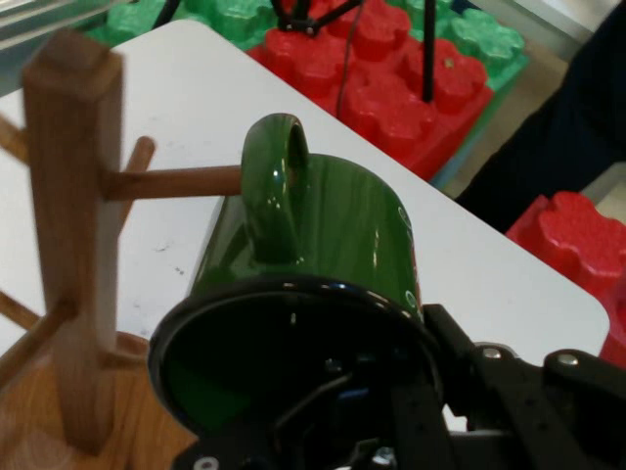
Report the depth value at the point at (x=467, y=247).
around 64.1cm
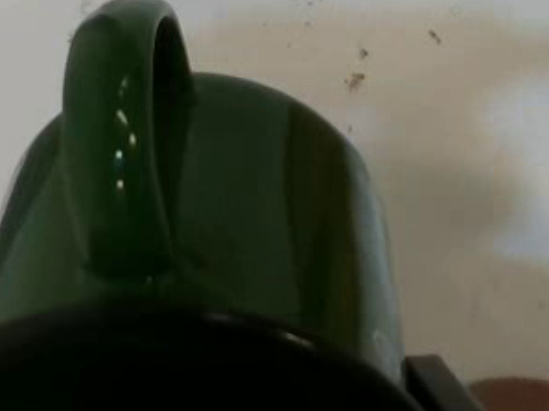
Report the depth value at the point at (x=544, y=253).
around 36.4cm
